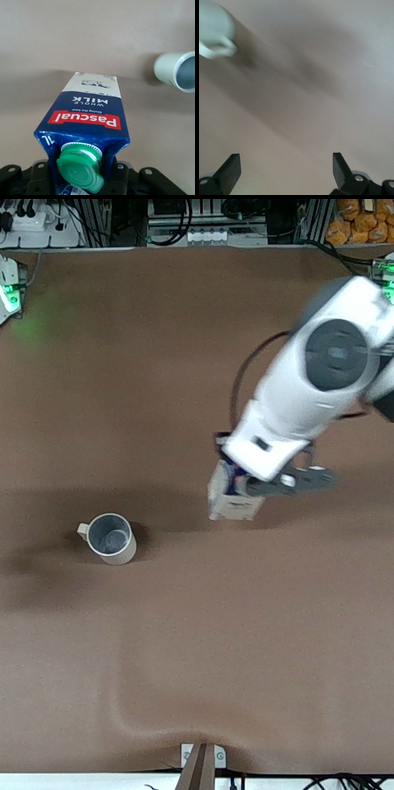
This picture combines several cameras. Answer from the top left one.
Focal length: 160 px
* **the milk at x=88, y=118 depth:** 126 mm.
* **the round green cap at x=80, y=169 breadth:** 29 mm.
